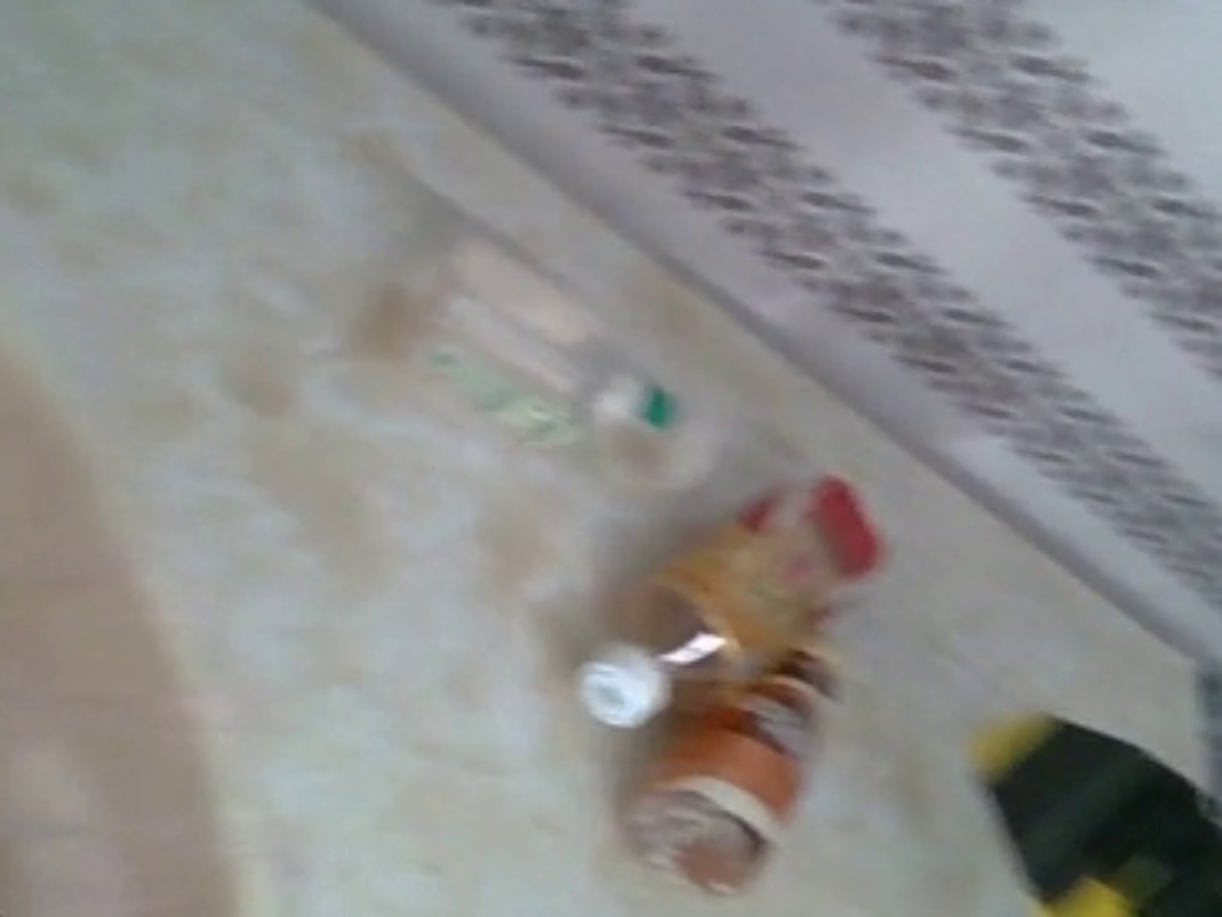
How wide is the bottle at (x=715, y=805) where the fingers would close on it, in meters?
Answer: The estimated width of the bottle at (x=715, y=805) is 0.057 meters.
